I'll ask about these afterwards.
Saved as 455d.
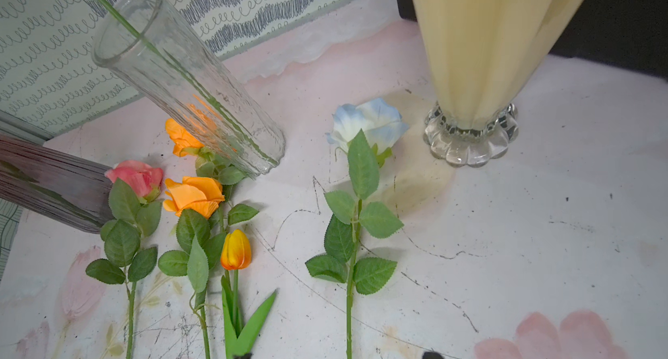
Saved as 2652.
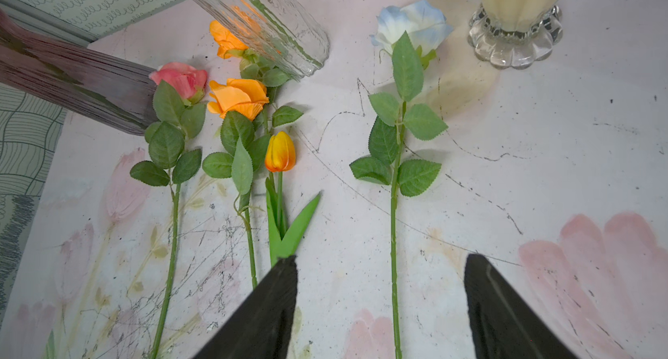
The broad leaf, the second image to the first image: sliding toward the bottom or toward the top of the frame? Toward the bottom
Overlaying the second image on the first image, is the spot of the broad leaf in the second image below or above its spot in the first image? Above
